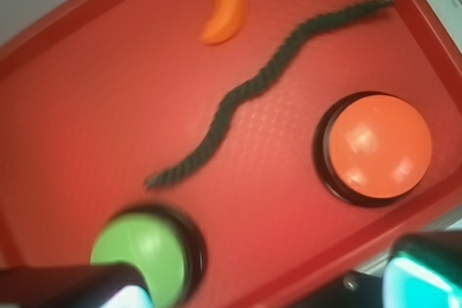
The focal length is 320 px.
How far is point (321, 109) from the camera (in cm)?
25.4
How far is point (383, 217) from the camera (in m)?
0.247
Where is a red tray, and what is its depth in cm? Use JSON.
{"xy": [97, 99], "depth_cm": 26.2}
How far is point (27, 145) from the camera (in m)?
0.262
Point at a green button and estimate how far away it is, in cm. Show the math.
Location: (143, 240)
Endpoints: (108, 225), (185, 284)
Apparent size = sqrt((185 - 108)**2 + (284 - 225)**2) = 97 px
Physical size ~ 6.8 cm
Distance = focal length * physical size / apparent size = 320 * 6.8 / 97 = 22.4 cm
